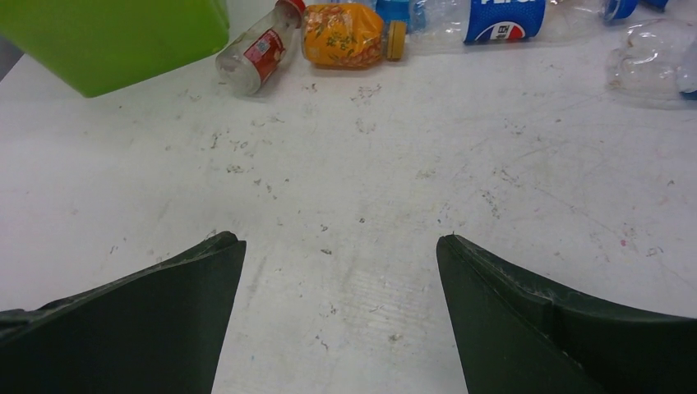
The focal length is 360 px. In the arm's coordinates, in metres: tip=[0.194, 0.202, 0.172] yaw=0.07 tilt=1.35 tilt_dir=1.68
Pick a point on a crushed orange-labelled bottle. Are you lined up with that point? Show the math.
Crushed orange-labelled bottle: at (349, 40)
Going straight down, the gripper lands at: (380, 309)
Gap right in the picture ≈ -0.016 m
Gap up in the picture ≈ 0.283 m
Picture right, in the arm's axes = (cos(yaw), sin(yaw)) = (cos(0.07), sin(0.07)) = (0.998, 0.070)
Picture up, in the arm's axes = (-sin(yaw), cos(yaw)) = (-0.070, 0.998)
Move = gap right × picture right + gap up × picture up = -0.016 × (0.998, 0.070) + 0.283 × (-0.070, 0.998) = (-0.036, 0.281) m
Target = tip + move = (0.194, 0.202) + (-0.036, 0.281) = (0.158, 0.483) m
Length of the move = √((-0.036)² + 0.281²) = 0.283 m
Lined up (within 0.02 m)? 0.283 ≥ 0.02, so no
